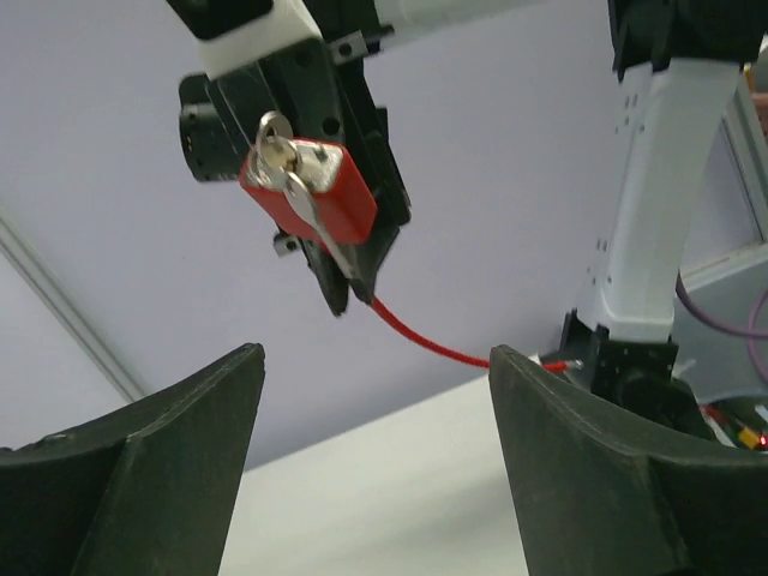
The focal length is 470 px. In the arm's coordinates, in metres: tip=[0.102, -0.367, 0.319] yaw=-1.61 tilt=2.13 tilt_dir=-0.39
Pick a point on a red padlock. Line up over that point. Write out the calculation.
Red padlock: at (329, 173)
Spot straight below the gripper: (375, 352)
Error right in the image ~ 0.015 m (measured parallel to the ground, though from here the point appears left of the landing spot)
Error up in the image ~ -0.007 m (measured parallel to the ground, though from here the point appears above the landing spot)
Image right, in the arm's axes = (cos(yaw), sin(yaw)) = (cos(-1.61), sin(-1.61)) = (-0.039, -0.999)
Image up, in the arm's axes = (-sin(yaw), cos(yaw)) = (0.999, -0.039)
Move = error right * image right + error up * image up = 0.015 * (-0.039, -0.999) + (-0.007) * (0.999, -0.039) = (-0.008, -0.015) m
Target = tip + move = (0.102, -0.367) + (-0.008, -0.015) = (0.094, -0.382) m
Distance to move = sqrt((-0.008)**2 + (-0.015)**2) = 0.017 m
Already lined up (within 0.02 m)? 0.017 < 0.02, so yes
